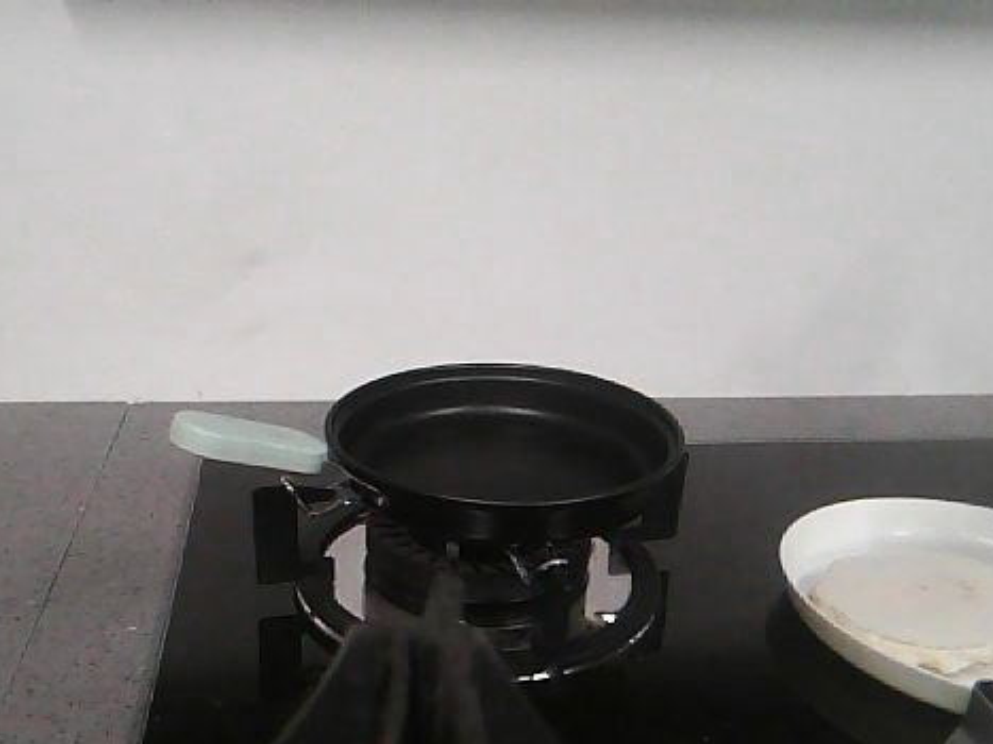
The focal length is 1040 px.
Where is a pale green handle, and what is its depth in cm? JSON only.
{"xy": [220, 436], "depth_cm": 39.3}
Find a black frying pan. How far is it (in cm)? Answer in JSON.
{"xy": [513, 455], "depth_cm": 53.1}
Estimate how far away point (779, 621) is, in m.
0.501
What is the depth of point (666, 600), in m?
0.517
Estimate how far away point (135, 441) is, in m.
0.687
